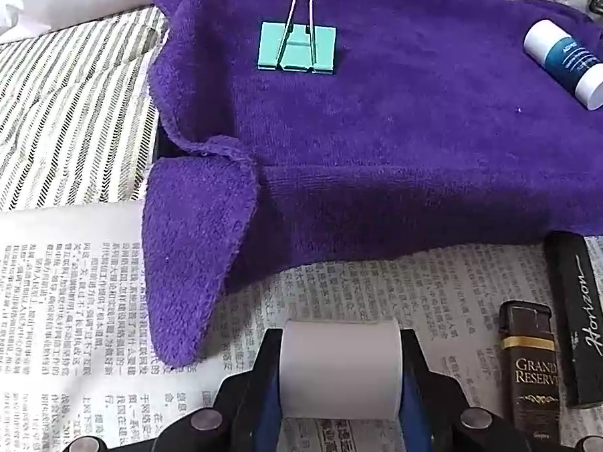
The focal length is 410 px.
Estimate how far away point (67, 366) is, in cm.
10.8
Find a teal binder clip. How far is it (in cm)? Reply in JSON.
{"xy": [287, 45], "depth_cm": 20.4}
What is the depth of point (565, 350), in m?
0.144
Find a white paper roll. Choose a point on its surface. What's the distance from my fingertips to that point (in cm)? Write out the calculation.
Where the fingertips would meet: at (337, 344), depth ≈ 13.1 cm
White paper roll: at (336, 368), depth ≈ 10.1 cm
Forward = object depth - fingertip depth = 10.1 - 13.1 = -3.0 cm
Right of the fingertips ≈ 0.0 cm
Down from the fingertips ≈ -0.2 cm
Distance = √(forward² + right² + down²) = √((-3.0)² + 0.0² + (-0.2)²) = 3.0 cm
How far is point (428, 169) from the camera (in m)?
0.133
